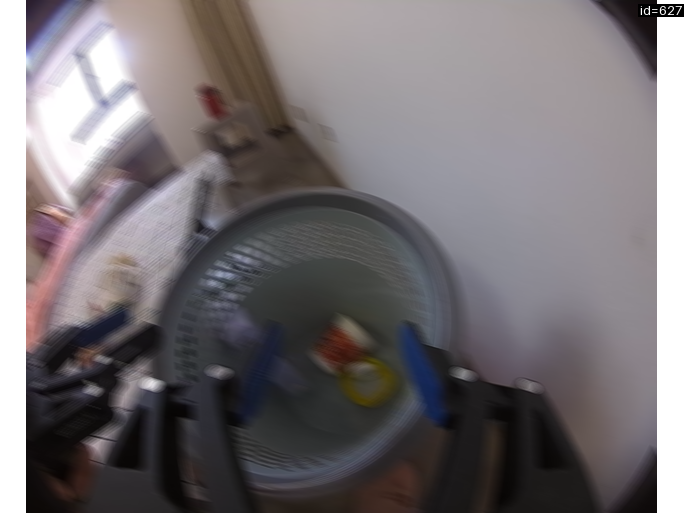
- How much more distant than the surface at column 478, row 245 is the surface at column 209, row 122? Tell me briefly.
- Estimated 562 mm.
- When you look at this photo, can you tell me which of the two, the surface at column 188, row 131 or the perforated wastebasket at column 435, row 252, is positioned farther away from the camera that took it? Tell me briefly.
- Farther: the surface at column 188, row 131
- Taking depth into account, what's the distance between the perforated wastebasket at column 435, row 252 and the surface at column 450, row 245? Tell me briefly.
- About 236 mm apart.
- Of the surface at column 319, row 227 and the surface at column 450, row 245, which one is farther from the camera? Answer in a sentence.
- The surface at column 450, row 245 sits farther back.
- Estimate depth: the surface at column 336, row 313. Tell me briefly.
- Roughly 357 mm from the viewpoint.
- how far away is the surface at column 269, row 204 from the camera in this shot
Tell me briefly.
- 239 mm.
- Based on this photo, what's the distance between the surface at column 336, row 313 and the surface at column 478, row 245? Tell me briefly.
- Just about 225 mm.
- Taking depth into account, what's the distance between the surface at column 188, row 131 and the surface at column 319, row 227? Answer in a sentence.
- I'd say 2049 mm.
